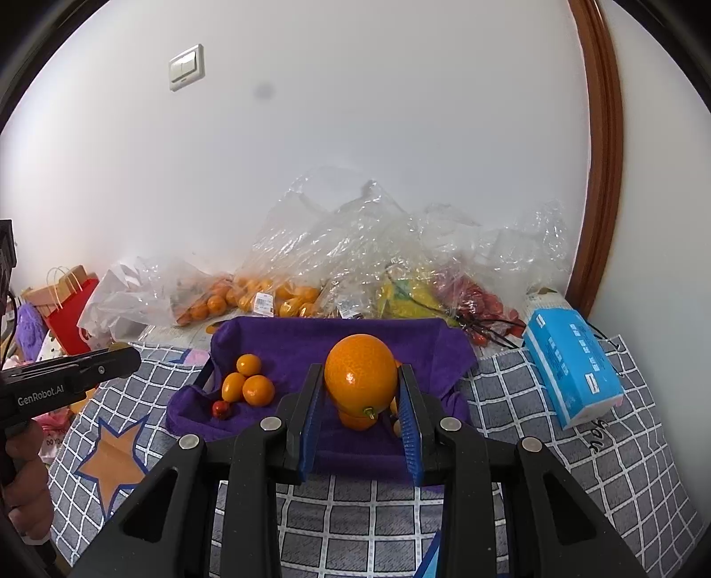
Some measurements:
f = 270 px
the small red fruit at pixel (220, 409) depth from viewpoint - 29 centimetres
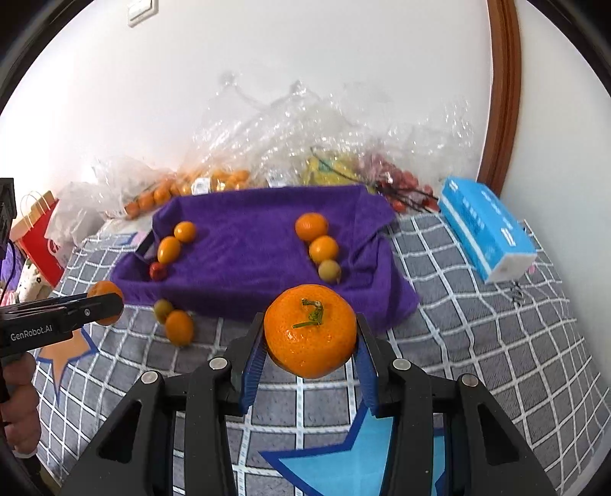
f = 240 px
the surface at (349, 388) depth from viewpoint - 17 centimetres
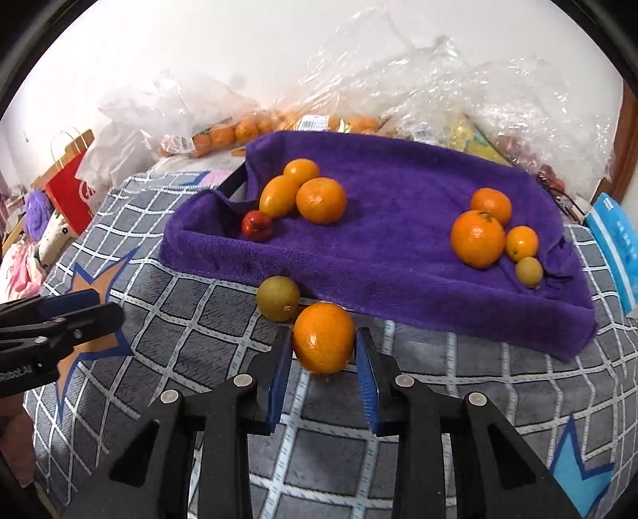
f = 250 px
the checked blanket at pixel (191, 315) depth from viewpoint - 15 centimetres
